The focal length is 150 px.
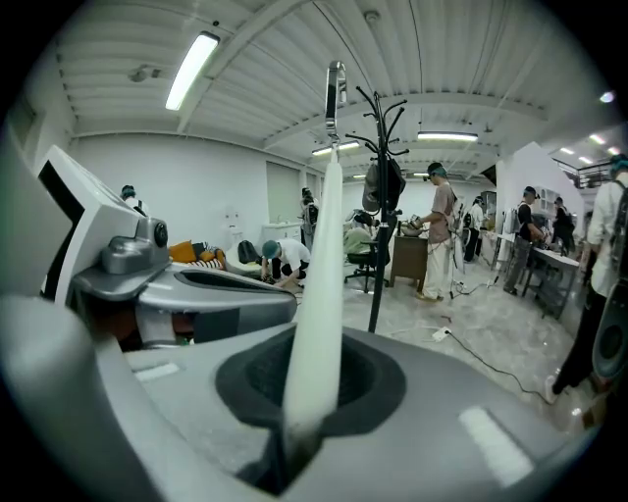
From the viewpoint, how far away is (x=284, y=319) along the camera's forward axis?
0.105 m

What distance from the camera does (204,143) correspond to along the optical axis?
89.31 inches

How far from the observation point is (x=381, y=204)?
0.745 metres

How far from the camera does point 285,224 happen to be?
3.800m

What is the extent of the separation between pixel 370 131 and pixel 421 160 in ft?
8.454

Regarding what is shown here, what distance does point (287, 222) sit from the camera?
4.320 metres

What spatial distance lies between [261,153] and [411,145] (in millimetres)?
3948

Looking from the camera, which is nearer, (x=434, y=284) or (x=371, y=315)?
(x=371, y=315)

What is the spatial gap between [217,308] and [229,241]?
3364mm

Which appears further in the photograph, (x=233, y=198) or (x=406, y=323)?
(x=233, y=198)

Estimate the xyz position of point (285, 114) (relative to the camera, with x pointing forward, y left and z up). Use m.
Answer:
(2.178, 0.566, 2.575)

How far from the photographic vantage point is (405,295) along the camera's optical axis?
1800 millimetres

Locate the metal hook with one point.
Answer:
(336,92)

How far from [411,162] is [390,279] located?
189.05 inches

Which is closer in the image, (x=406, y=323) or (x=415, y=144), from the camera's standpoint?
(x=406, y=323)

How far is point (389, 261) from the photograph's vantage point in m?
2.010

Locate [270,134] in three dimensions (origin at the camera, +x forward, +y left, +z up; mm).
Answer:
(2860, 1043, 2704)

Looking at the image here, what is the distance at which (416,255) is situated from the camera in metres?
1.733
